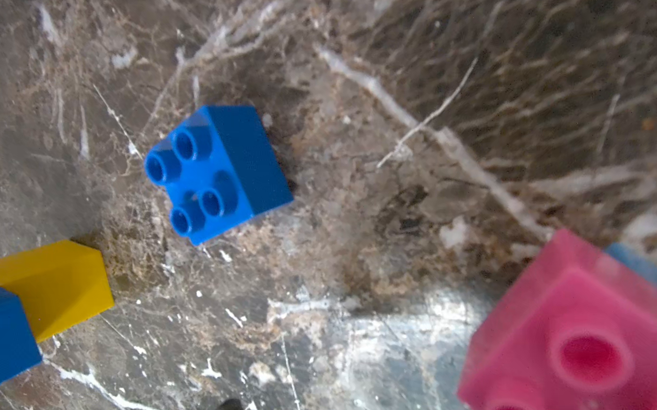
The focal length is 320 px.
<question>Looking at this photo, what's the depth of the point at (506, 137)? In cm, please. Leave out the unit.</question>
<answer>7.4</answer>
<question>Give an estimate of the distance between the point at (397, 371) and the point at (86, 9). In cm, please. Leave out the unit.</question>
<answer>17.3</answer>
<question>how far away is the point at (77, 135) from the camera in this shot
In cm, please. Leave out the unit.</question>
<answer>17.0</answer>
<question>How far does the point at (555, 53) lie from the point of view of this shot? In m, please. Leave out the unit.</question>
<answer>0.066</answer>
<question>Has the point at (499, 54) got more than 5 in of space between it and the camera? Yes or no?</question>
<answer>No</answer>
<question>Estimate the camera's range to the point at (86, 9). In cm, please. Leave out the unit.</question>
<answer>14.4</answer>
